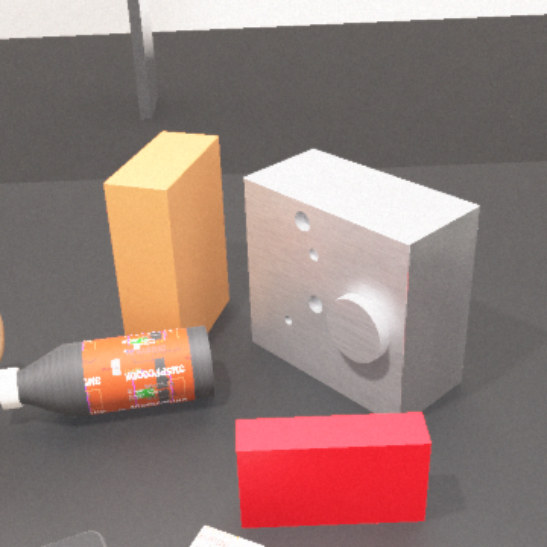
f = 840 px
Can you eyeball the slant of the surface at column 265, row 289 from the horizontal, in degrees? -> 90°
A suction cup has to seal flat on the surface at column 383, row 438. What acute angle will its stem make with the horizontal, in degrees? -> 88°
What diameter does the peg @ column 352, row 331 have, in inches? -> 2.0 inches
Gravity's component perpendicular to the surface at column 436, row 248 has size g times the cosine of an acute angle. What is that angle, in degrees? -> 90°
